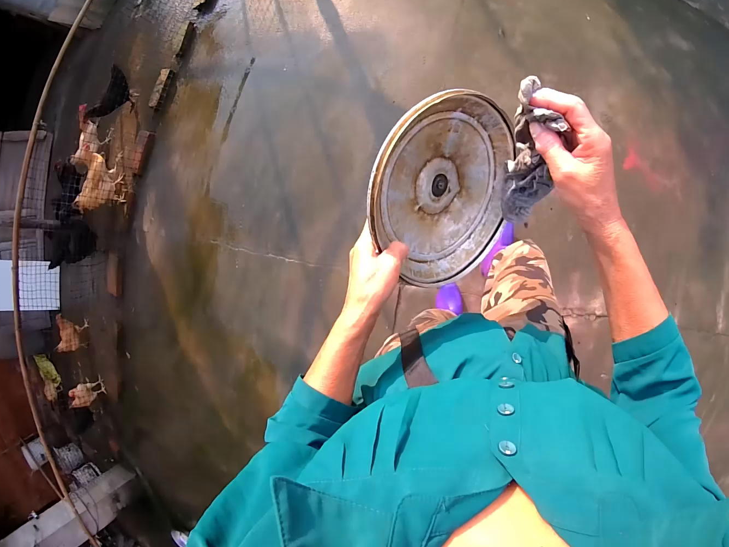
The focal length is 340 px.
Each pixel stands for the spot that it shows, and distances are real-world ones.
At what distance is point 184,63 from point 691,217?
2.608 m

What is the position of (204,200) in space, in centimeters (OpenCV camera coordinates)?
(-77.2, -34.0, 144.4)

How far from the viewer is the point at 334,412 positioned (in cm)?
34.9

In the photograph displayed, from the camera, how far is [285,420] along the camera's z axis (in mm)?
350

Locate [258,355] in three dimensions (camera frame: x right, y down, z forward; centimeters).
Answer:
(-47.9, 35.7, 141.3)

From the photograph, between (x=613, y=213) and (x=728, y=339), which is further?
(x=728, y=339)

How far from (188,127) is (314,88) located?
0.718 metres

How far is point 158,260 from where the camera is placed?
1533mm

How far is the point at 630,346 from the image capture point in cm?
24.0

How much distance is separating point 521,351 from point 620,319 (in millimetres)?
123

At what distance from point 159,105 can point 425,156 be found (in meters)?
1.785

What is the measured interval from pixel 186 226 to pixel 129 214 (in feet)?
1.558

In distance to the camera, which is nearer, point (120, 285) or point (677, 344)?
point (677, 344)

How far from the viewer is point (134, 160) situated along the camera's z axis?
57.26 inches

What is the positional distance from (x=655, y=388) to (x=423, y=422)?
0.227 meters

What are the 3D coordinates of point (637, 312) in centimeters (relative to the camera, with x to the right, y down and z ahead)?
(24.2, 3.6, 22.6)

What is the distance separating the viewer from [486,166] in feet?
1.467

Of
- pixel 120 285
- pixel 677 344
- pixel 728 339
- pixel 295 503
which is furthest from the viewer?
pixel 120 285

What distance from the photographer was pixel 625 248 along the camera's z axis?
220mm

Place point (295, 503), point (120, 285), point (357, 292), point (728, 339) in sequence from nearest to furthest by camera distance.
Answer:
point (295, 503), point (357, 292), point (728, 339), point (120, 285)

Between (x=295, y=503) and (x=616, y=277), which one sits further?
(x=616, y=277)

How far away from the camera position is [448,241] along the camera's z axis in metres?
0.472

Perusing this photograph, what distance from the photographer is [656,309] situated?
8.44 inches
